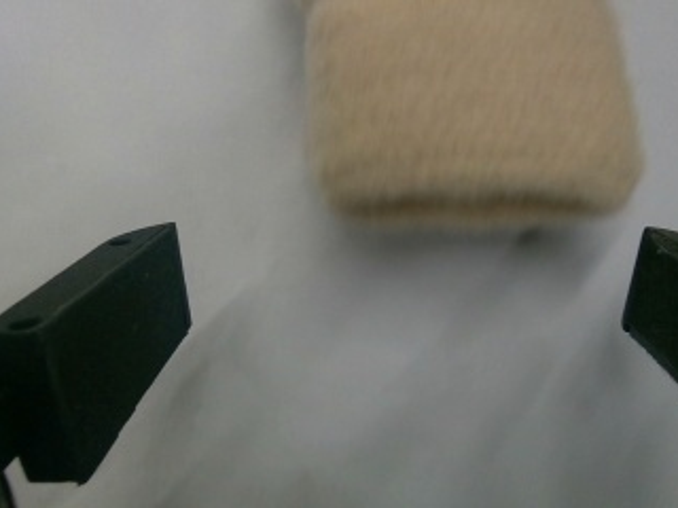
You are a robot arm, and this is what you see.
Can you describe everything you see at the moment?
I see a beige, textured item with a folded edge near the top of the view, lying on a pale, slightly creased surface. My two dark gripper fingers are visible at the left and right edges. The picture is a bit blurry.

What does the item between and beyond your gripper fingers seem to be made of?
It seems to be made of a soft knitted or woven fabric.

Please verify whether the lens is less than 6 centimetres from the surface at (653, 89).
No

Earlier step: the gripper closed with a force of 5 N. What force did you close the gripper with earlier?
5 N

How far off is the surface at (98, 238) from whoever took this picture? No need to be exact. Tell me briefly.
Maybe 13 centimetres.

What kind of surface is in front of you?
It is a plain whitish-grey surface with soft creases or shadows.

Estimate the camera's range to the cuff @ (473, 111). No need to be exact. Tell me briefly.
Somewhere near 9 centimetres.

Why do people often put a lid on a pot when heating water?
A lid keeps the heat in, so the water boils sooner.

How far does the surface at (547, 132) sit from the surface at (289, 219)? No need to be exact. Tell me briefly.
It comes to 7 centimetres.

